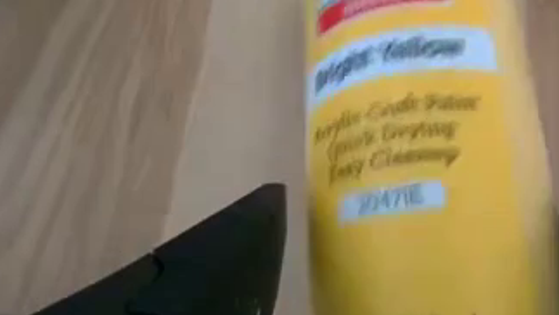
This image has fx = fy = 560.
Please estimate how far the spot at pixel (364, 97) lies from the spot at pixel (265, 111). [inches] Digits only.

2.2

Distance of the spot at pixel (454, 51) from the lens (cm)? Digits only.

9.2

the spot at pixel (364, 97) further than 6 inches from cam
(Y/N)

N

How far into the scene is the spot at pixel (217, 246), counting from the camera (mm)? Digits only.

81

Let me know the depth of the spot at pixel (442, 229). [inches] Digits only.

3.3

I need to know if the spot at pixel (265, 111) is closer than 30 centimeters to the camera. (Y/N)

Y

